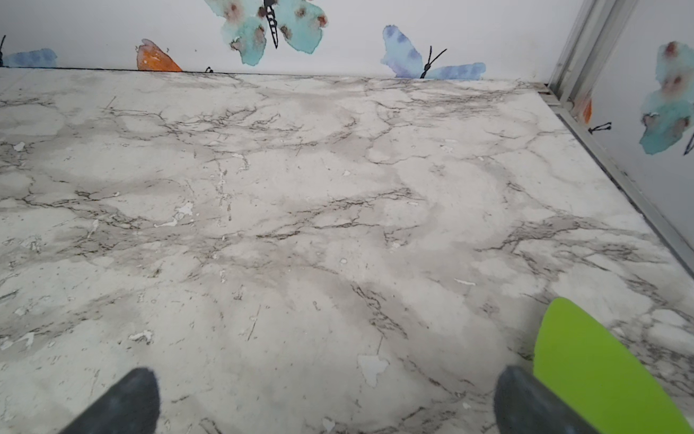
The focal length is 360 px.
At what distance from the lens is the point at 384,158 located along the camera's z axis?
316 millimetres

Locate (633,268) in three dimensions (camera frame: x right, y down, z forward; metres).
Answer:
(0.188, 0.030, 0.256)

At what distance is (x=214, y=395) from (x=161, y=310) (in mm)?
58

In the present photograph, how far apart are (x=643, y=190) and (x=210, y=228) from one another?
0.418 metres

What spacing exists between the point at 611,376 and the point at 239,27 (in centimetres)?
44.3

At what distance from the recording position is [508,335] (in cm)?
21.6

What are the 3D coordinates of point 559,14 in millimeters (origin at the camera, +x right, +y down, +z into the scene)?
(242, -219, 415)

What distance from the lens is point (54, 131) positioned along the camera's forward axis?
0.306 m

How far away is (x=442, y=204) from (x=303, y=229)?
10.9 cm

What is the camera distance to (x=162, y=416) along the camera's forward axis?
0.171m

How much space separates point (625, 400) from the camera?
0.188 m

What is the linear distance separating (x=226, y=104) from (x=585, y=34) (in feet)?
1.352

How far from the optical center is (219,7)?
15.47 inches

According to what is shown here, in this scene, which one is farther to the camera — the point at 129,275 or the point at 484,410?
the point at 129,275

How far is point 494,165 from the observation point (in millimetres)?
320

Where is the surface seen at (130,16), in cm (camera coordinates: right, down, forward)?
(-26.6, -23.0, 39.8)

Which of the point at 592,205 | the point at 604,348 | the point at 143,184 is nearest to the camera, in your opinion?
the point at 604,348

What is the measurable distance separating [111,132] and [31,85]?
0.154 meters

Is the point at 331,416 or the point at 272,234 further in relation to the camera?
the point at 272,234

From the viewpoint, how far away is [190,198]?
0.869 feet

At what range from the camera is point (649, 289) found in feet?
0.806

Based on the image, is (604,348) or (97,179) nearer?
(604,348)

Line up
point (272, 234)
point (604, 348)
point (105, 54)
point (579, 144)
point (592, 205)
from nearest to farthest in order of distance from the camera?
1. point (604, 348)
2. point (272, 234)
3. point (592, 205)
4. point (579, 144)
5. point (105, 54)
